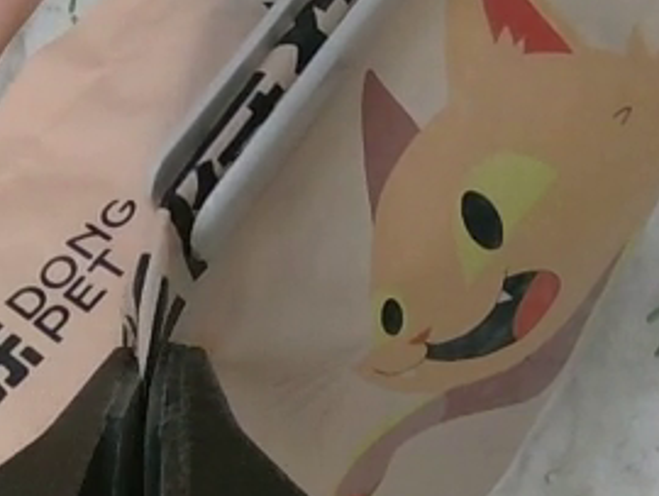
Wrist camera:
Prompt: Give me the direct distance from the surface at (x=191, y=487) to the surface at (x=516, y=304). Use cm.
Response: 12.5 centimetres

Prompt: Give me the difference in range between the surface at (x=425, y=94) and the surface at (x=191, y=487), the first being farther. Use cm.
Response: 8.3 centimetres

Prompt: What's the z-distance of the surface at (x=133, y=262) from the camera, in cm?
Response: 17.2 centimetres

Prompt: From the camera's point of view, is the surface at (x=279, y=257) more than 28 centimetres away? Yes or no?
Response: no

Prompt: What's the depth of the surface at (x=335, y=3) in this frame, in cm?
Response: 14.7 centimetres

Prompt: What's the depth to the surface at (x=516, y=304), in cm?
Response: 20.1 centimetres

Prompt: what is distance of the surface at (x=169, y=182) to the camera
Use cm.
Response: 13.7 centimetres

